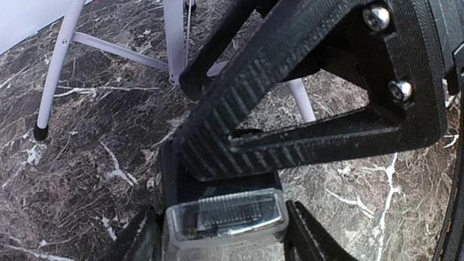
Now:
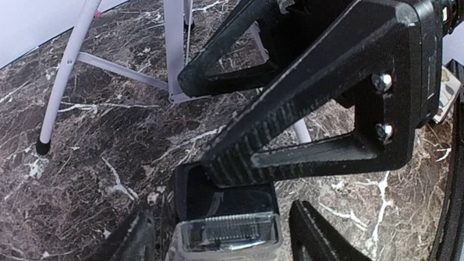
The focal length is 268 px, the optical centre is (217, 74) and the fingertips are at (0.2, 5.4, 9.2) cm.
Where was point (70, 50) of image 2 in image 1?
[65, 29]
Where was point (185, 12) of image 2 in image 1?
out of view
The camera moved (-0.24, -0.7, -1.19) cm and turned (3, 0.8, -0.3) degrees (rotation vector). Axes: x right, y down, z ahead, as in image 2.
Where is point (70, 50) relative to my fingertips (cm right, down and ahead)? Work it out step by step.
Same point in image 1: (65, 29)
Lens distortion: too large to triangulate
Depth: about 21.9 cm
Right of the camera: about -13.4 cm
Down from the camera: about -2.3 cm
From the fingertips = (right, down, depth) - fingertips = (-13.4, -2.3, 21.9) - (0.2, 5.4, 9.2) = (-13.6, -7.7, 12.7) cm
Between the fingers? no
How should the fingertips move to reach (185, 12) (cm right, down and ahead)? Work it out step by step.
Same point in image 1: out of view, so can't triangulate
Depth: about 31.8 cm
Right of the camera = (x - centre x) * depth / focal length = (185 - 217) * 31.8 / 268 = -3.8 cm
Down from the camera = (y - centre y) * depth / focal length = (12 - 74) * 31.8 / 268 = -7.4 cm
From the fingertips = (right, down, depth) - fingertips = (-3.8, -7.4, 31.8) - (0.2, 5.4, 9.2) = (-4.0, -12.8, 22.6) cm
Between the fingers? no
